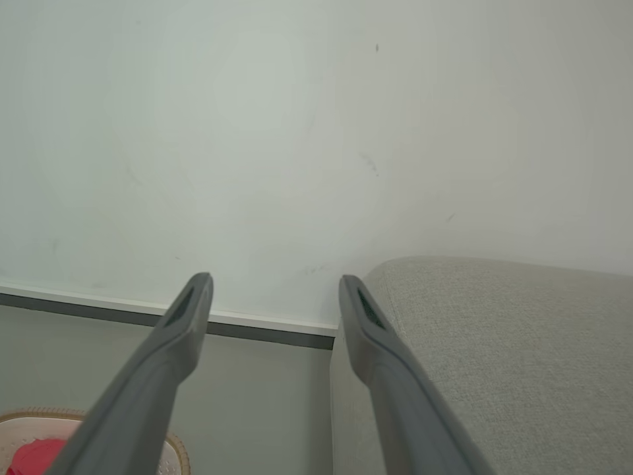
pixel (28, 369) to pixel (444, 454) depth separation (centimetres) = 50.6
pixel (267, 254) to pixel (130, 64) depth separation (centimetres) = 14.7
range pixel (444, 454) to pixel (536, 140) (centimetres) = 61.5
pixel (28, 369) ↔ pixel (9, 384) distance (centimetres) = 4.1
dist pixel (130, 64) to pixel (267, 254) (centimetres) = 39.3
pixel (536, 140) z-depth (centimetres) = 54.5
sensor-to-pixel (9, 384) distance (centimetres) = 52.4
sensor-to-pixel (537, 226) distance (centimetres) = 60.8
